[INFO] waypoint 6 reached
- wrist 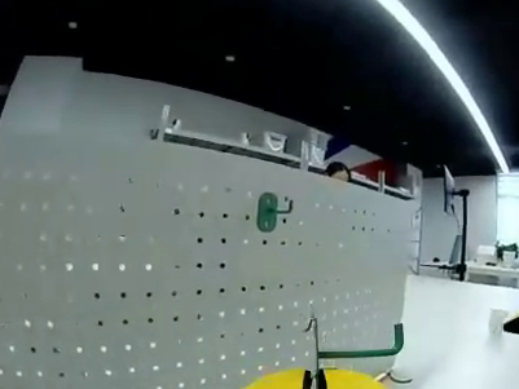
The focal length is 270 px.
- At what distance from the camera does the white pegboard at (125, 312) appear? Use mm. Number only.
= 215
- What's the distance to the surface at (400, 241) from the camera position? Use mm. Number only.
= 465
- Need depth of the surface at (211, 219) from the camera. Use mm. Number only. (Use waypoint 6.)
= 271
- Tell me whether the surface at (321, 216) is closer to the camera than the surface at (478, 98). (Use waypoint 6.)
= yes
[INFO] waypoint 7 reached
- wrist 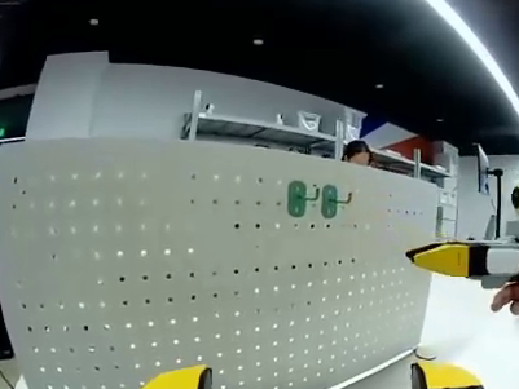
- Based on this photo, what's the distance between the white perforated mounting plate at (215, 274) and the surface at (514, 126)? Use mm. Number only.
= 5393
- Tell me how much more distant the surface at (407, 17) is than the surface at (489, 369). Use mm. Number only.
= 1564
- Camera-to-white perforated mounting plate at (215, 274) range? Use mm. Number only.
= 293
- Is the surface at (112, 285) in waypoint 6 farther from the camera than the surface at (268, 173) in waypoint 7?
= no
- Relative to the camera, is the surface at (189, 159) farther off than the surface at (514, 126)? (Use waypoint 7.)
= no
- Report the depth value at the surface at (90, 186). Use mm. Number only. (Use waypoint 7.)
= 240
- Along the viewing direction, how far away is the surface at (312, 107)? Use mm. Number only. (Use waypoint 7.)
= 3458
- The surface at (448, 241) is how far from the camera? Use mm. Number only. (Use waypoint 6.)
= 4288
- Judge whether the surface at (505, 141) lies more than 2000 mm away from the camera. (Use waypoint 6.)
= yes
